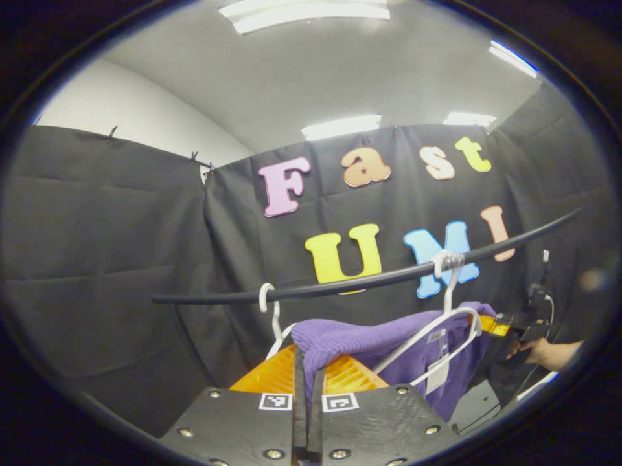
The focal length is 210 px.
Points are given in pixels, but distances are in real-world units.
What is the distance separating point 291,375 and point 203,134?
2.255 m

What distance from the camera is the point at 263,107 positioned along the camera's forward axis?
6.286 feet

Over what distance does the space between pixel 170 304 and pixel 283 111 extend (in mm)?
2521

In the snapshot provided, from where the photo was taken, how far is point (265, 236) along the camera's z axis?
99.9cm

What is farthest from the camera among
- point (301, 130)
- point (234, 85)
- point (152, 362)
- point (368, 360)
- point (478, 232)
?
point (301, 130)

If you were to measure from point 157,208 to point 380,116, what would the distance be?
8.922 ft

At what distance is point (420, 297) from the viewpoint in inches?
28.29

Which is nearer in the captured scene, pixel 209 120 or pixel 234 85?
pixel 234 85

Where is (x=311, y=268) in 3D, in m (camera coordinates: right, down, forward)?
(0.005, 0.178, 0.906)

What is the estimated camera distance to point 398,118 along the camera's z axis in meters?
2.198

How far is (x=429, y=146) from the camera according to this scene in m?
0.875

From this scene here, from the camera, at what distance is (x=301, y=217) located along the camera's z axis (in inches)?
38.83

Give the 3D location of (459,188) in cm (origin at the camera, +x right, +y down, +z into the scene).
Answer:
(72.3, -24.6, 80.0)

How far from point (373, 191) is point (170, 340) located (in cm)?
122.1

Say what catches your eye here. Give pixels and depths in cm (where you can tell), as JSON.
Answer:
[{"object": "black rail", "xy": [354, 285], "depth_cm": 24.4}, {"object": "purple garment", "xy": [354, 340]}, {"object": "white hanger", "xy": [447, 314]}]

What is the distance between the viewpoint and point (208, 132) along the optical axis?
1.741m

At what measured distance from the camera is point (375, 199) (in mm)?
929

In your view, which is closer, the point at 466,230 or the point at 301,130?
the point at 466,230
